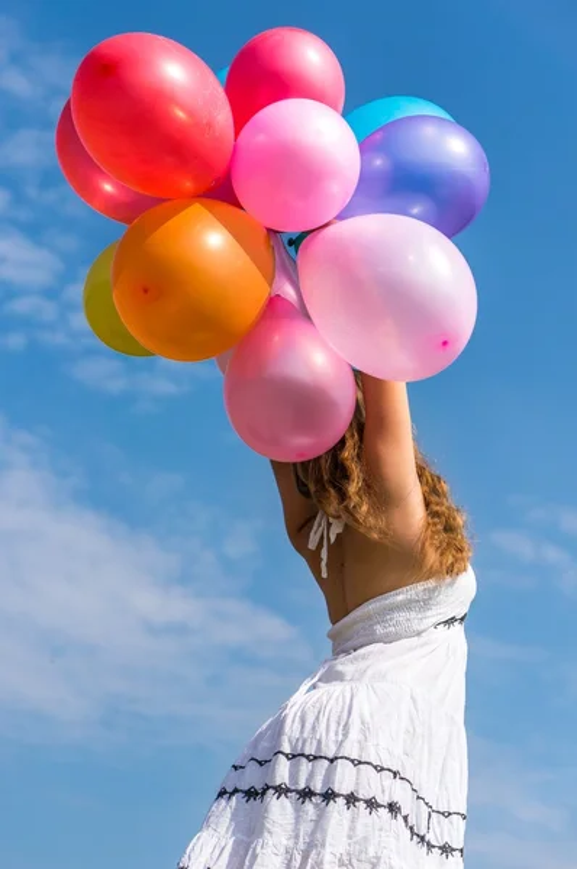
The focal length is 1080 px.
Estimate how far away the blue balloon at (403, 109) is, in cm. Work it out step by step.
Endpoints: (351, 128), (441, 107)
Real span ≈ 25.5 cm
Apparent span = √((441 - 351)² + (128 - 107)²) = 92 px
Depth = focal length · real span / apparent span = 1080 · 25.5 / 92 = 299.3 cm
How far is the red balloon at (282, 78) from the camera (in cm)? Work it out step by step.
Endpoints: (225, 91), (341, 66)
Real span ≈ 29.7 cm
Apparent span = √((341 - 225)² + (91 - 66)²) = 119 px
Depth = focal length · real span / apparent span = 1080 · 29.7 / 119 = 269.5 cm
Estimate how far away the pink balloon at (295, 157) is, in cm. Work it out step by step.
Endpoints: (295, 98), (295, 233)
Real span ≈ 30.4 cm
Apparent span = 233 - 98 = 135 px
Depth = focal length · real span / apparent span = 1080 · 30.4 / 135 = 243.2 cm
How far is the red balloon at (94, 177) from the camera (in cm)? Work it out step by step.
Endpoints: (61, 109), (151, 208)
Real span ≈ 34.3 cm
Apparent span = √((151 - 61)² + (208 - 109)²) = 134 px
Depth = focal length · real span / apparent span = 1080 · 34.3 / 134 = 276.4 cm
